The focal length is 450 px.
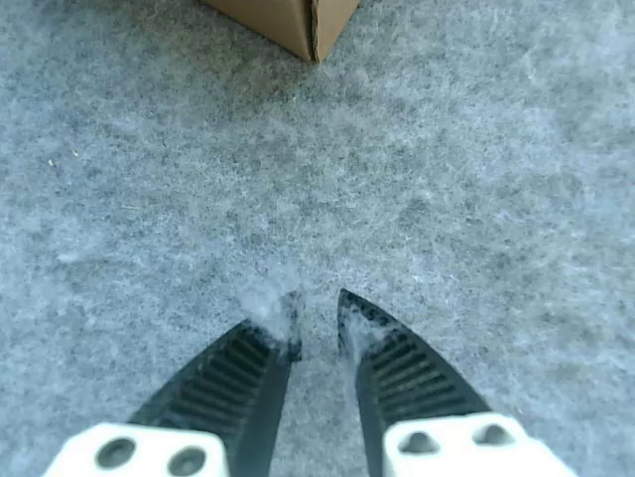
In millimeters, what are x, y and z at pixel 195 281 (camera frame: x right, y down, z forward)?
(-36, 13, 135)

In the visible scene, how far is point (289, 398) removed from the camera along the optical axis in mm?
130

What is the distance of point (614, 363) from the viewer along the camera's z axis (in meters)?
0.12

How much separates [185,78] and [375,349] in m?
0.10

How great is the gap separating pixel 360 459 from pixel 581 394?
6.4cm

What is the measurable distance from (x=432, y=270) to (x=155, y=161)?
0.09 m

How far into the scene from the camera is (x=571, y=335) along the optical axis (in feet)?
0.41

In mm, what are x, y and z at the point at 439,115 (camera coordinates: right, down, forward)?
(36, -36, 132)

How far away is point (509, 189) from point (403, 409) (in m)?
0.07

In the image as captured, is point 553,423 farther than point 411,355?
Yes

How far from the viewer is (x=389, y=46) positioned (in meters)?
0.14

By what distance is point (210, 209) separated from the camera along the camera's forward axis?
0.445 ft

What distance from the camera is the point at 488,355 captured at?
126mm

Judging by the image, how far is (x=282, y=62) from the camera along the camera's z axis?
137 millimetres

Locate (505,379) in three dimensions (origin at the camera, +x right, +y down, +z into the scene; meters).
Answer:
(0.053, 0.039, 0.125)

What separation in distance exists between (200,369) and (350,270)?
0.05 meters

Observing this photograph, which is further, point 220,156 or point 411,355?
point 220,156

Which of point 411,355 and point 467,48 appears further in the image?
point 467,48

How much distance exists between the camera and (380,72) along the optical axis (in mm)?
135

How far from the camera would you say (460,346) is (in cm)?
12.7

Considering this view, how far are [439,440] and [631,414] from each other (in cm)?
8.3
